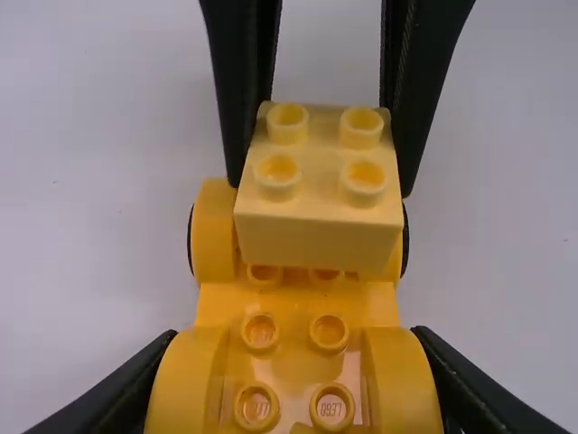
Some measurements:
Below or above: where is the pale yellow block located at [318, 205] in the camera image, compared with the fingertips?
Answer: above
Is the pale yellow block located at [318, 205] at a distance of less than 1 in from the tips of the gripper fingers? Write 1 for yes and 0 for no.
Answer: 0
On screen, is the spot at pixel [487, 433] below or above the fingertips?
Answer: below
